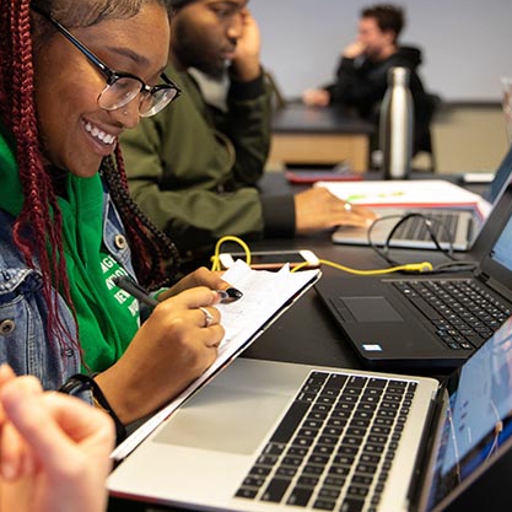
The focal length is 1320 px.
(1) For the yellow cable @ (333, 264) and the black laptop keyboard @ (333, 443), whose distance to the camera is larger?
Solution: The yellow cable is farther.
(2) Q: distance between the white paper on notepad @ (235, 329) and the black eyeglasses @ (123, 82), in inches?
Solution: I'd say 9.6 in.
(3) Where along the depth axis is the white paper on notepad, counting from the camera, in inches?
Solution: Approximately 46.4 in.
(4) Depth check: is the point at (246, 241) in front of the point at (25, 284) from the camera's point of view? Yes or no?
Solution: No.
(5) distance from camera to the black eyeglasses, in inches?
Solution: Somewhere near 47.1 in.
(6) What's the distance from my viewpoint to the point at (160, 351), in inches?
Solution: I'd estimate 43.5 in.
